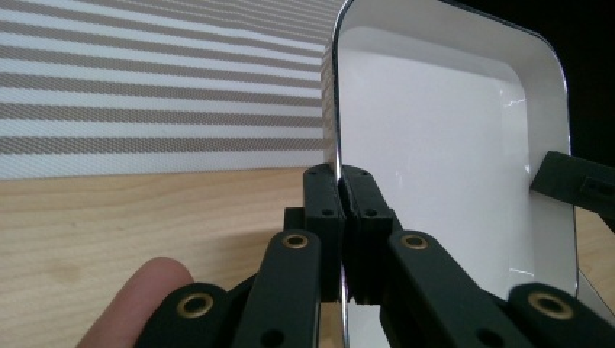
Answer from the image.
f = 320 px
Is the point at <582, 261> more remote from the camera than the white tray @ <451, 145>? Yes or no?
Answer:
Yes.
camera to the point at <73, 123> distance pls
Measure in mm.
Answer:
Maybe 177 mm.
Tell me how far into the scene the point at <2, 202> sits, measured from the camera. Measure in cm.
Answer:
Maybe 14.4 cm.
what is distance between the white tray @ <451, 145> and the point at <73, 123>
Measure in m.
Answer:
Roughly 0.209 m.
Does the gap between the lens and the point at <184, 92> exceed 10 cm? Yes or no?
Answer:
Yes.
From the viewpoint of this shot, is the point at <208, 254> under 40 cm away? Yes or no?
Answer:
Yes.
